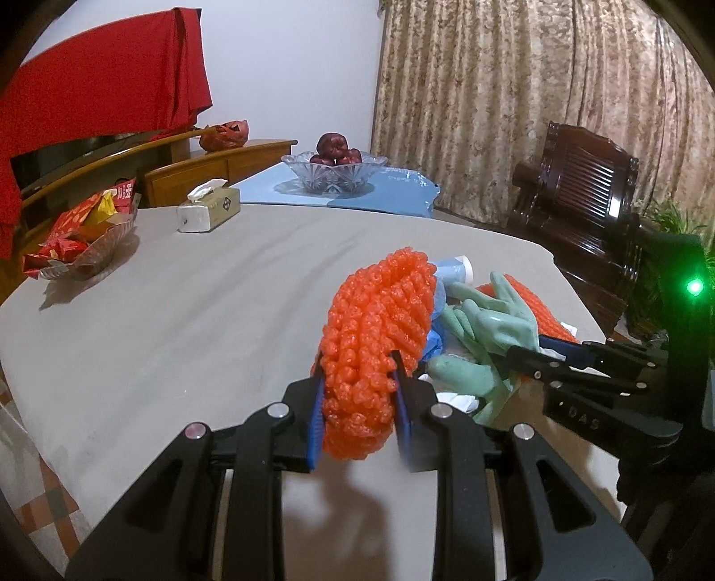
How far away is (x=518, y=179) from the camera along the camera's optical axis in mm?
1068

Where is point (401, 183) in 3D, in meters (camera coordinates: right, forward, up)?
(0.124, 0.783, 0.331)

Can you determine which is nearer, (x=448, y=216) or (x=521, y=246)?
(x=521, y=246)

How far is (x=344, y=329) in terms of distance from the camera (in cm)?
10.0

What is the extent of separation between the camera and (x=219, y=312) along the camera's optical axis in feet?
0.894

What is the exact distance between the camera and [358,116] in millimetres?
2054

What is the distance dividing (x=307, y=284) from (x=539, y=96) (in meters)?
2.121

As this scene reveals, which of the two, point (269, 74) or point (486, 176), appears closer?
point (269, 74)

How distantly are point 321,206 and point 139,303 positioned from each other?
40.6cm

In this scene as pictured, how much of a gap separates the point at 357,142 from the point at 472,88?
1129 millimetres

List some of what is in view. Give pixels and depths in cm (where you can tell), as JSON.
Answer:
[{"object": "orange foam net sleeve", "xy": [376, 340]}, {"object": "table", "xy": [155, 322], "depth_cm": 24.8}]

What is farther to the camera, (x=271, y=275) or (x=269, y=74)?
(x=269, y=74)

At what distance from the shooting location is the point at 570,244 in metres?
0.986

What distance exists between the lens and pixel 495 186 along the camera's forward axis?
1.854 m

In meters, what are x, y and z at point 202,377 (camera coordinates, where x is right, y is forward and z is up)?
(-0.136, 0.201, -0.073)

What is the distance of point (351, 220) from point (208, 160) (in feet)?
3.061

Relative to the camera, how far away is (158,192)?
0.855 metres

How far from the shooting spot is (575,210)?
4.198 ft
